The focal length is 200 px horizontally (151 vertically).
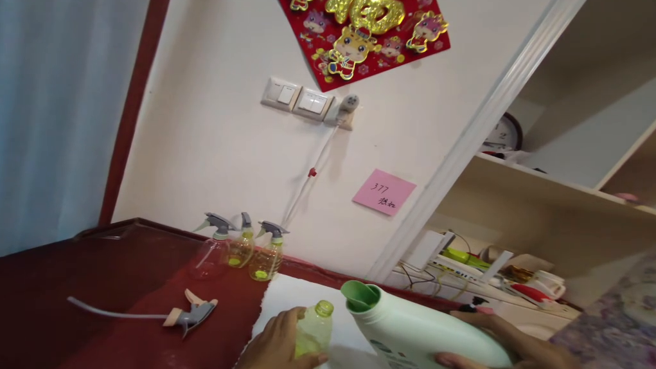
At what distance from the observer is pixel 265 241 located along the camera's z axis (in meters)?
0.61

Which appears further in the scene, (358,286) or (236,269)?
(236,269)

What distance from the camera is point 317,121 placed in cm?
56.3

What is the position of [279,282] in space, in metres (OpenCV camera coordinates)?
(-0.124, 0.333, 0.477)

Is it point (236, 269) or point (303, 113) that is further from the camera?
point (303, 113)

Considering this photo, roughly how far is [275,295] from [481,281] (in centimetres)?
75.5

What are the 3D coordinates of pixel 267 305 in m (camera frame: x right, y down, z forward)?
(-0.126, 0.333, 0.376)

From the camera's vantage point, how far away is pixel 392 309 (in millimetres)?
228

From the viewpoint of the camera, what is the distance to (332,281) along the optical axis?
574 millimetres

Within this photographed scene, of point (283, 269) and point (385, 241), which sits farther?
point (385, 241)

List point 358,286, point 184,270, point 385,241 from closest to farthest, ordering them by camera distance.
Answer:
point 358,286 < point 184,270 < point 385,241

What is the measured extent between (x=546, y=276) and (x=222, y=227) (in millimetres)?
1269

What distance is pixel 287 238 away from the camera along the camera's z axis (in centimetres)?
59.4

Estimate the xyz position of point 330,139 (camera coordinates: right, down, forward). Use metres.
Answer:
(0.003, -0.155, 0.570)

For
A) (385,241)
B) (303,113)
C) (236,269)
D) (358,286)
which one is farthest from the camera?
(385,241)

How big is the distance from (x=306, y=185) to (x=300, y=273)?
1.147 feet

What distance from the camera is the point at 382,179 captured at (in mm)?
600

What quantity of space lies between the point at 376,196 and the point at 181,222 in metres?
0.61

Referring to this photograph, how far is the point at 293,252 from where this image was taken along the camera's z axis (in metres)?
0.59

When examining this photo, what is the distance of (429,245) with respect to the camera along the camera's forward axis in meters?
0.68

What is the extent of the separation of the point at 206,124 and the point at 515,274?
1538 mm

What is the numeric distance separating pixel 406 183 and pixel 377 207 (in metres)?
0.12

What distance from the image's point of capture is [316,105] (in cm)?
55.0
